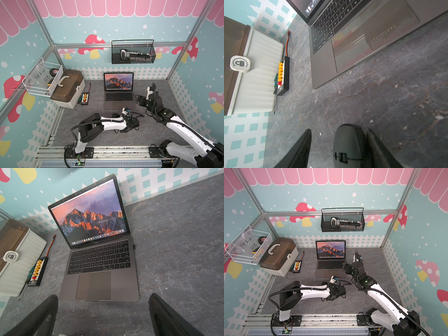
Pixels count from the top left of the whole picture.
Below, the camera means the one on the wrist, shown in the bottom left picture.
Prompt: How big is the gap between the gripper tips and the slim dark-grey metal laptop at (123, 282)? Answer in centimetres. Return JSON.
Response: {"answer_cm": 24.3}

